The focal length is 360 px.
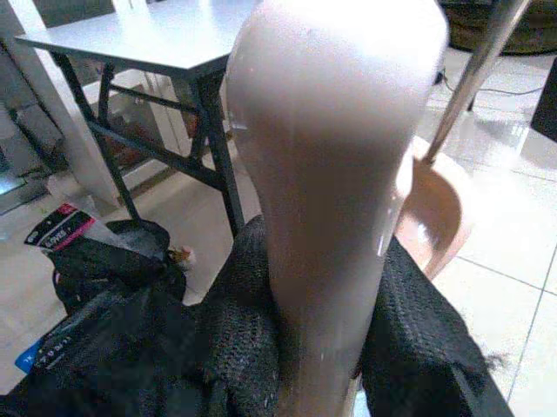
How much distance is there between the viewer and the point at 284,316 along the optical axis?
2.41 inches

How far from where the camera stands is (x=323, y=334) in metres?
0.060

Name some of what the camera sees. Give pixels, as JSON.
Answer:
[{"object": "pinkish handle", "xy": [335, 173]}]

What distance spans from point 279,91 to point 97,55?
0.645m

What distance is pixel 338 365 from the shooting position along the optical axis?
0.218 ft

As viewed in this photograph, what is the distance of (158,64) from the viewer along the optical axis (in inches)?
18.80

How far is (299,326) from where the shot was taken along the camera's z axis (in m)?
0.060

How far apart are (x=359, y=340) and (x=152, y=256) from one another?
0.982 meters

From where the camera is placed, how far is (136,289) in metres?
0.896

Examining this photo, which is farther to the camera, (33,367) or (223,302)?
(33,367)

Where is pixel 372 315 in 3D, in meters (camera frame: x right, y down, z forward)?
(0.017, 0.019, 0.065)

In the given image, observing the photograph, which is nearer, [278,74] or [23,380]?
[278,74]

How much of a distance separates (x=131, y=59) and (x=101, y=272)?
0.551 m

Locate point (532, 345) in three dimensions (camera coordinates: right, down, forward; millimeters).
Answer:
(573, 308, 805)

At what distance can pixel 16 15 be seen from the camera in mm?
1046

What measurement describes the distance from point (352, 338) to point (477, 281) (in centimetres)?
103.6

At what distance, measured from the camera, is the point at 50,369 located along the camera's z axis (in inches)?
29.60

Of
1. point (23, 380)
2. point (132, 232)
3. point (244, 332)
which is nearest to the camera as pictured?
point (244, 332)
